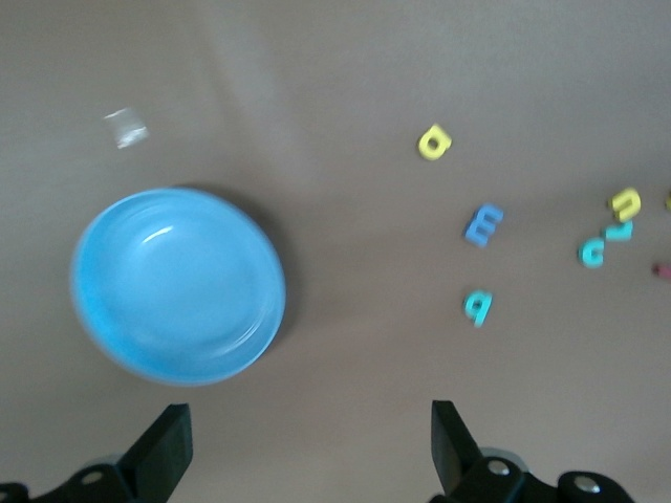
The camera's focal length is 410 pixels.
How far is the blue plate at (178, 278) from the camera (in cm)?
37.9
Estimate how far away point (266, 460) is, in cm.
47.5
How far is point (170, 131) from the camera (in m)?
0.367
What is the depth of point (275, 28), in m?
0.344
